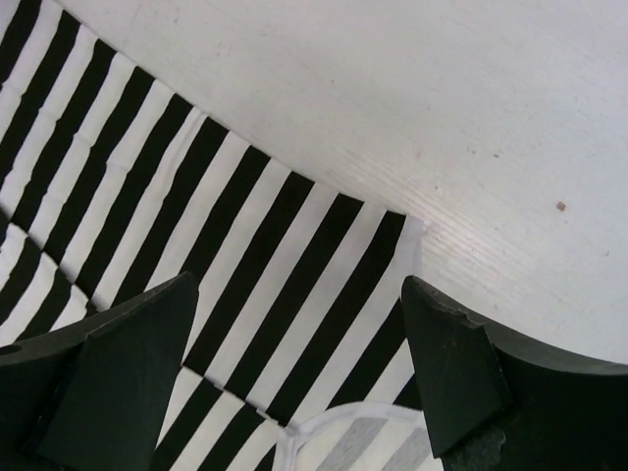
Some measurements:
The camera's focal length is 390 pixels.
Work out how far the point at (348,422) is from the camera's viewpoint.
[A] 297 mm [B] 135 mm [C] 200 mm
[A]
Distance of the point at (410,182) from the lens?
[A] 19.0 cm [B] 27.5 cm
[B]
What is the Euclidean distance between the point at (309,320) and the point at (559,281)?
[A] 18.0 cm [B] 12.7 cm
[A]
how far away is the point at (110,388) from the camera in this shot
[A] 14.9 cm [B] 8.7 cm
[B]
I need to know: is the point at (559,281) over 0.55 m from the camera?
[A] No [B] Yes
[A]
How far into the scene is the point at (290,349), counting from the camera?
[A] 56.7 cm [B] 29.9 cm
[B]
